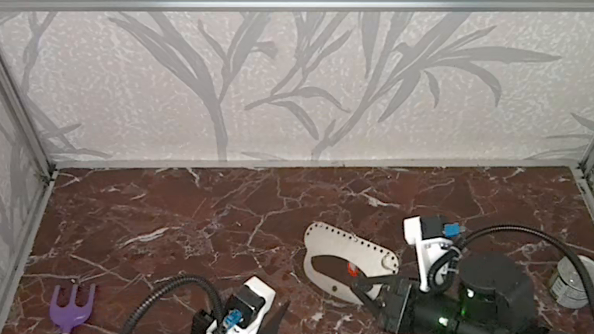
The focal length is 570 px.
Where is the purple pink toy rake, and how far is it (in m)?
(74, 314), 0.992 m
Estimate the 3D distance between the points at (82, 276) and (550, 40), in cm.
97.4
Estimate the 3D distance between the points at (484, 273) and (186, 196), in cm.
74.9
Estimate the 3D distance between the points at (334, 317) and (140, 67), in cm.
59.5
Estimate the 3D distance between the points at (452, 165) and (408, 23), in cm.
36.3
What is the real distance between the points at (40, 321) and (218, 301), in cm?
58.0
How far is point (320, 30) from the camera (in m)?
1.043
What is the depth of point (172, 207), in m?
1.169
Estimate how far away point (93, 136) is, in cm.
121.5
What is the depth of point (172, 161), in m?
1.277
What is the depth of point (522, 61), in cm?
109.8
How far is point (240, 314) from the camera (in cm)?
56.7
